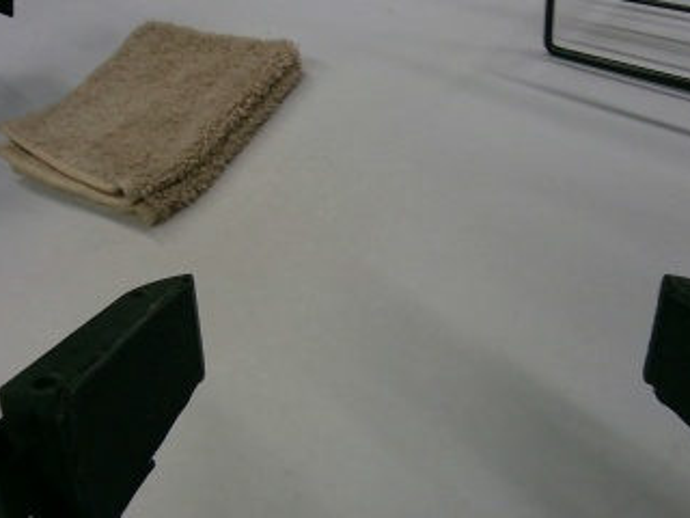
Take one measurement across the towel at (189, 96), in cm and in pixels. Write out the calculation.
Actual span ≈ 13.2 cm
Endpoints: (59, 188), (269, 41)
Span in pixels = √((269 - 59)² + (188 - 41)²) = 256 px
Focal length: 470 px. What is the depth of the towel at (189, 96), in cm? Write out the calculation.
Distance = focal length · actual span / span in pixels = 470 · 13.2 / 256 = 24.2 cm
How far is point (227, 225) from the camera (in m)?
0.208
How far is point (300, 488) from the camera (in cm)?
13.7
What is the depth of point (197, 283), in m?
0.191
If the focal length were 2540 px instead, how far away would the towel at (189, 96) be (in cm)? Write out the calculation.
Distance = focal length · actual span / span in pixels = 2540 · 13.2 / 256 = 131.0 cm
